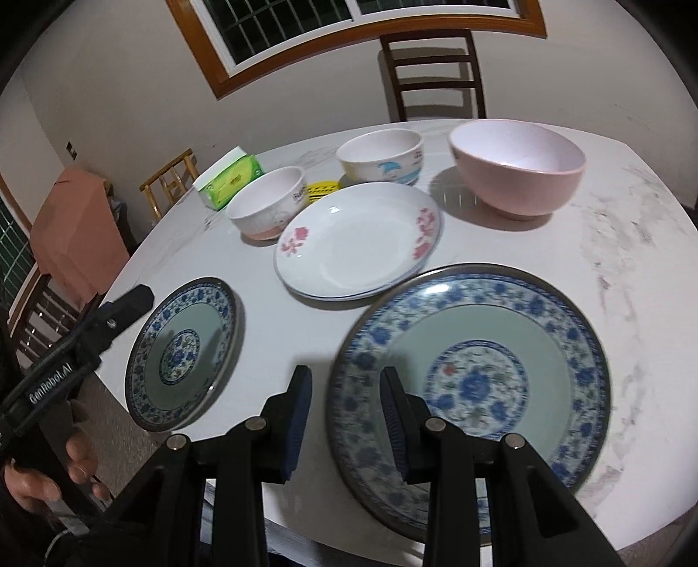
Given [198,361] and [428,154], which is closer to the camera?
[198,361]

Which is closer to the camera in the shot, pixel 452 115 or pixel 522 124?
pixel 522 124

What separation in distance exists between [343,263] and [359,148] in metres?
0.19

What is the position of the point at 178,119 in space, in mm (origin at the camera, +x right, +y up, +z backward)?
(-957, 1049, -1052)

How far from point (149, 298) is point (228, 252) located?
0.24 meters

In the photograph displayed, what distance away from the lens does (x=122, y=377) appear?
11.29 inches

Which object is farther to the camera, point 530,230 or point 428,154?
point 428,154

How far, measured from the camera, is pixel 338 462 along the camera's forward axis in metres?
0.14

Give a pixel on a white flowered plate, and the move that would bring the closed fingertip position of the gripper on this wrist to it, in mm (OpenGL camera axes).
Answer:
(358, 244), offset (13, 96, -150)

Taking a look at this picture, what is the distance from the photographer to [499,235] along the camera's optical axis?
0.756ft

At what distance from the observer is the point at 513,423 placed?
5.18 inches

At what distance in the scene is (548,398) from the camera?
0.13m

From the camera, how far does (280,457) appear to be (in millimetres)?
64

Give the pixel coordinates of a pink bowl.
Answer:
[517, 166]

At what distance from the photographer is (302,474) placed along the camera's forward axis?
0.523ft

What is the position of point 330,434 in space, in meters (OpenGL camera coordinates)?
(-0.009, -0.082, -0.151)

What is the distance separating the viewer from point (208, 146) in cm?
120.2

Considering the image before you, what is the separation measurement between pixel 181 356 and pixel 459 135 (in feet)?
1.29

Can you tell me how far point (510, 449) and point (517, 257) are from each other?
0.21 m
